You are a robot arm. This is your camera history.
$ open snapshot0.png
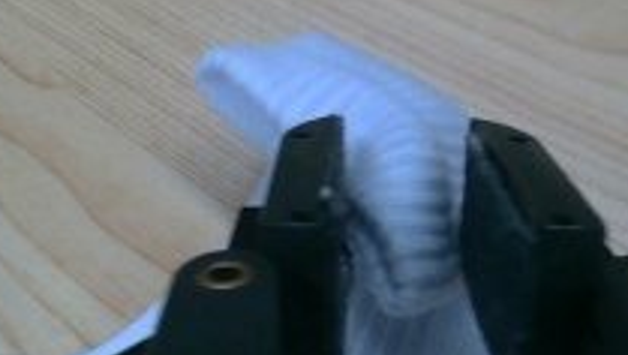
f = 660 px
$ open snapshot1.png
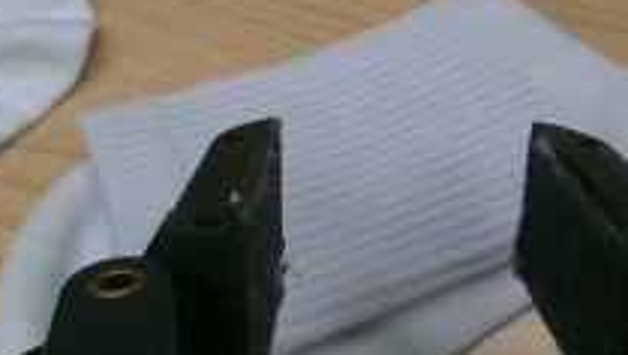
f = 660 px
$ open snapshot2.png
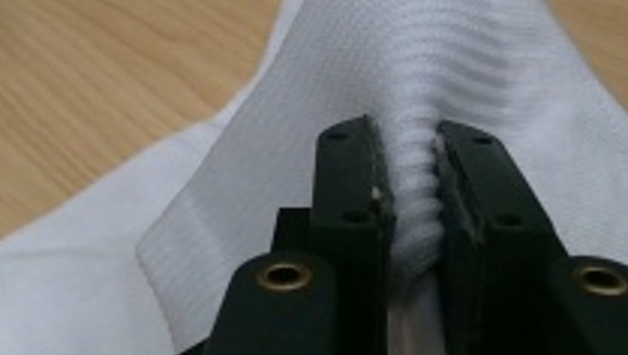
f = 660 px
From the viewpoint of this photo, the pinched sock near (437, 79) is 100 millimeters away.
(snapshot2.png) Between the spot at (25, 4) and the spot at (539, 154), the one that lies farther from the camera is the spot at (25, 4).
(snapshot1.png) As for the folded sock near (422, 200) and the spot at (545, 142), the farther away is the folded sock near (422, 200).
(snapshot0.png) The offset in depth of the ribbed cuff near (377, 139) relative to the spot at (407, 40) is -46 millimeters.
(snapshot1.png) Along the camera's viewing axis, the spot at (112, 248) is 136 millimeters out.
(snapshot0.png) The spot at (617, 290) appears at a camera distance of 66 millimeters.
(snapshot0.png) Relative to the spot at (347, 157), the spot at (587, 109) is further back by 32 millimeters.
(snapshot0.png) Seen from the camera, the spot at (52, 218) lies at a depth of 147 millimeters.
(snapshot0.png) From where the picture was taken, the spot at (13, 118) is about 161 millimeters away.
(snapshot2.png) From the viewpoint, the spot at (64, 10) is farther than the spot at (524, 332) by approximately 232 millimeters.
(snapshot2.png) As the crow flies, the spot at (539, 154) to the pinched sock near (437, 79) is 25 millimeters.
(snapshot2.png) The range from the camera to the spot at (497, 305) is 74 millimeters.
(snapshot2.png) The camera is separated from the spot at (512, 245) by 72 millimeters.
